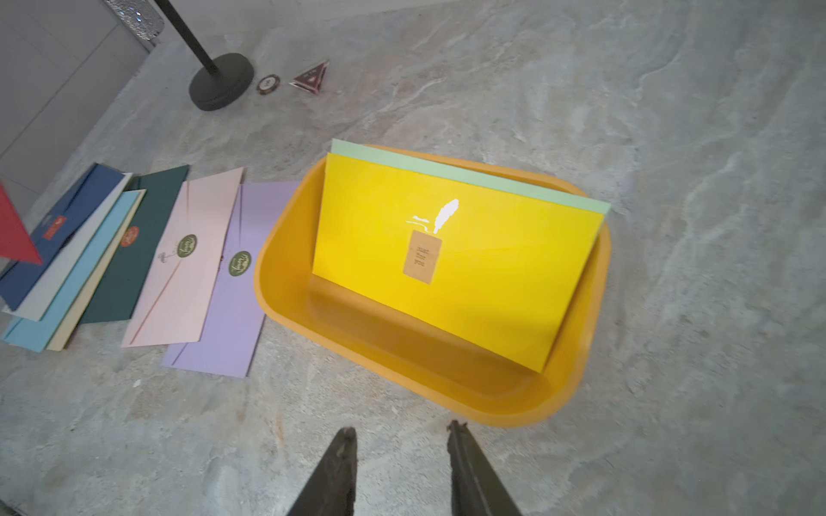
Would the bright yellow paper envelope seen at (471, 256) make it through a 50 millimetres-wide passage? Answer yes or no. no
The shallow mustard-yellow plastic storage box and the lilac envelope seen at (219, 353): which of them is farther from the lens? the lilac envelope
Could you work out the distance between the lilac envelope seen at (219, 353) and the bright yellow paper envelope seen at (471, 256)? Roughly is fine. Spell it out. two hundred sixty-five millimetres
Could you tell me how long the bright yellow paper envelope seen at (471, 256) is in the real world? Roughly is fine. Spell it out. two hundred fourteen millimetres
